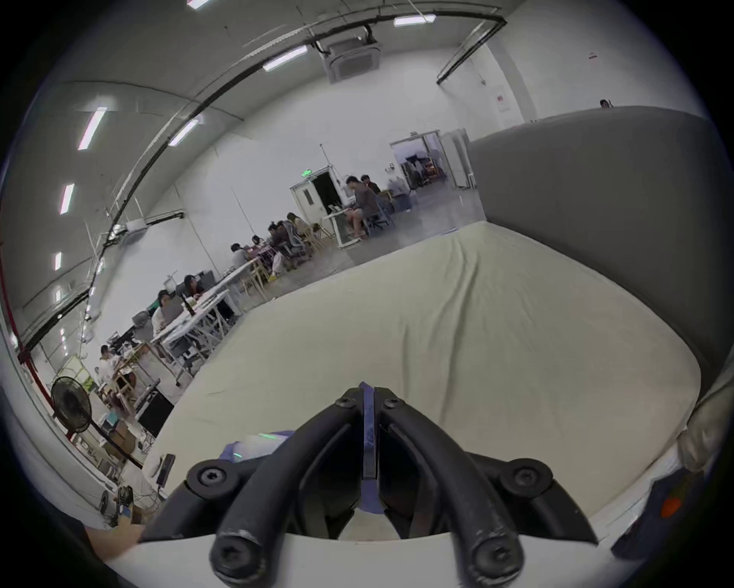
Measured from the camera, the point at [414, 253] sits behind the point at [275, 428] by 72.7 cm.
